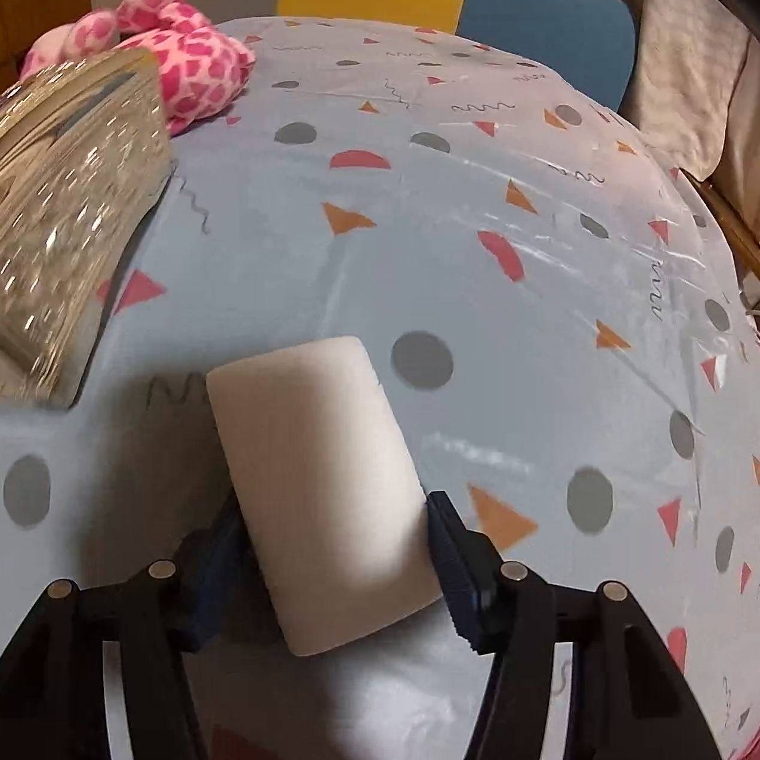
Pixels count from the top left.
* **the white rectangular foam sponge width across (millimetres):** 55
